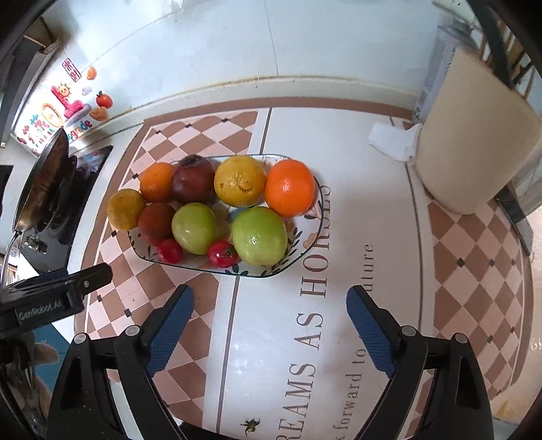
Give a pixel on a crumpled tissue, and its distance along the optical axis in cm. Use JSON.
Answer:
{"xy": [393, 140], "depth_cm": 26.4}

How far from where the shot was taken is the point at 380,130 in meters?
0.275

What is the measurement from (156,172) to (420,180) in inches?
14.93

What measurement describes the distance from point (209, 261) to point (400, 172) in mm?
290

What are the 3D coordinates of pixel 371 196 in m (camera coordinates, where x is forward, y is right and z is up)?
(0.250, 0.135, 0.044)

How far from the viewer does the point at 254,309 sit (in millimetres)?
224

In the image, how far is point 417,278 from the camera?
0.203m

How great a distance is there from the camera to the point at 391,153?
0.262 meters

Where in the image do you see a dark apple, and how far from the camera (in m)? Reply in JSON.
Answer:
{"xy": [193, 181], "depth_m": 0.226}

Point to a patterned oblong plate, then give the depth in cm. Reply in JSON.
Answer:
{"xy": [305, 237], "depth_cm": 22.4}

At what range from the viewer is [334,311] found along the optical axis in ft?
0.686

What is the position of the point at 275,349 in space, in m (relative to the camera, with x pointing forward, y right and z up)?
(0.203, 0.007, -0.132)

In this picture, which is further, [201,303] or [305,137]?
[305,137]

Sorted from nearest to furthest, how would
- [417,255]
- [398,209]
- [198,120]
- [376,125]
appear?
[417,255] < [398,209] < [376,125] < [198,120]

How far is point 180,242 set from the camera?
0.712 ft

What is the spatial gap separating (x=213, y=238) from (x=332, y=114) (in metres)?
0.289

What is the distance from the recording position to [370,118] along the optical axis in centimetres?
30.2

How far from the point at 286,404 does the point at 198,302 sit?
165mm

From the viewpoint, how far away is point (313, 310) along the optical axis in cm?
21.4

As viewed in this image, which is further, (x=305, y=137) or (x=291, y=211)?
(x=305, y=137)

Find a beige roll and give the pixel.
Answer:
(474, 142)
